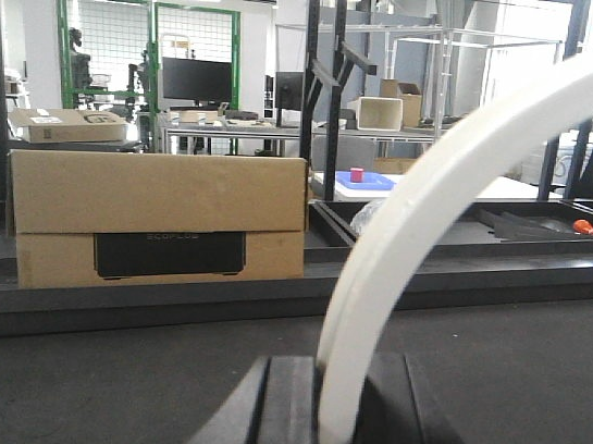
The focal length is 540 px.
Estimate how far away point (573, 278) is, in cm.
115.5
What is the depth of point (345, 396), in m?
0.09
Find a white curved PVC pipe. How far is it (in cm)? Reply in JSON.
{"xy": [486, 142], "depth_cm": 8.7}
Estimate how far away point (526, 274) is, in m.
1.12
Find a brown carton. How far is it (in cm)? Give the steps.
Location: (104, 218)
Endpoints: (14, 219), (304, 219)
Apparent size = 304 - 14 = 290 px
Actual size ≈ 45.0 cm
Distance = focal length * actual size / apparent size = 540 * 45.0 / 290 = 83.8 cm
